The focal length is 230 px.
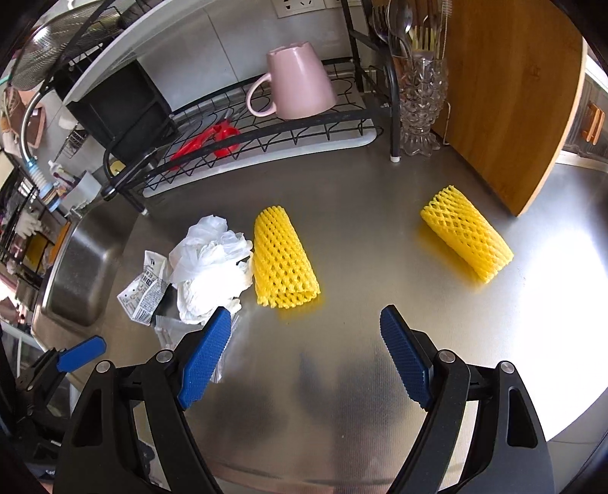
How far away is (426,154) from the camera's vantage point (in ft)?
0.800

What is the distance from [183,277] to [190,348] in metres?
0.113

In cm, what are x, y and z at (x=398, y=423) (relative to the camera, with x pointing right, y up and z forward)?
(6.9, -12.6, 12.5)

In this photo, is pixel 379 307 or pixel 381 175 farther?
pixel 381 175

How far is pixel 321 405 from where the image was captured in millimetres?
147

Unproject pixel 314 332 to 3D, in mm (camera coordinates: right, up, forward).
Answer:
(9, -66, 179)

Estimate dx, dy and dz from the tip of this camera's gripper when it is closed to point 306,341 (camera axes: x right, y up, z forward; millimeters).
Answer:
(1, -36, 48)

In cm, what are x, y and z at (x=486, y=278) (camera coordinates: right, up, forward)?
(15.2, -2.4, 14.9)

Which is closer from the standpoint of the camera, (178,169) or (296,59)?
(296,59)

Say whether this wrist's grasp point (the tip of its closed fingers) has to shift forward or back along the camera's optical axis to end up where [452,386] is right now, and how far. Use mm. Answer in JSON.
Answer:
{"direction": "back", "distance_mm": 75}

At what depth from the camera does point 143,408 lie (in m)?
0.168

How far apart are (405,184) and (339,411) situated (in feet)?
0.748

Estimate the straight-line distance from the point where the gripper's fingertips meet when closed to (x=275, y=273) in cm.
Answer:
5.9

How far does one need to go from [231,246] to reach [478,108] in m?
0.290

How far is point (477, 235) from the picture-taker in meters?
0.152

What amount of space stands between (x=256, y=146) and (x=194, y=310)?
0.196 meters

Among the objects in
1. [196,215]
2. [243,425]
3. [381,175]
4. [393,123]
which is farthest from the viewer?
[196,215]

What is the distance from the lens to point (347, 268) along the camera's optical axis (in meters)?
0.200

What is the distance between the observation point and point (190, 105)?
1.270 ft

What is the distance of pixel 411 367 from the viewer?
74mm

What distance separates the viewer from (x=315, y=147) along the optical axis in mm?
245

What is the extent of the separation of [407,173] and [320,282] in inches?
6.25

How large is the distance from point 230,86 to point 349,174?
0.323 m

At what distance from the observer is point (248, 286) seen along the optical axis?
201mm

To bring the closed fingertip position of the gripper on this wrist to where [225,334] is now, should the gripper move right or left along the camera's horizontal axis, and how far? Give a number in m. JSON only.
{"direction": "left", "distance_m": 0.040}

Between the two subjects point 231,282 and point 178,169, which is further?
point 178,169

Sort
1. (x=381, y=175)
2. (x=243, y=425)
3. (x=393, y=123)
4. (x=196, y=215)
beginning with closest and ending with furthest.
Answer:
(x=243, y=425)
(x=393, y=123)
(x=381, y=175)
(x=196, y=215)
